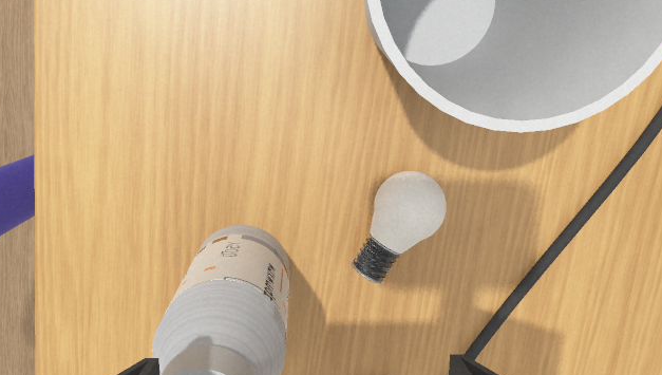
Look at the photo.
> I want to know how far the bulb seen at x=400, y=221 is from the camera. (in inches)
9.2
> From the camera's point of view, is the cup seen at x=528, y=22 more than 5 inches away? Reply YES or NO.
YES.
> Which is nearer to the camera, would you say: the spot at x=109, y=179 or the bottle seen at x=222, y=340?
bottle seen at x=222, y=340
> Guess how far the spot at x=336, y=349 is from the lens. (in inches)
10.9
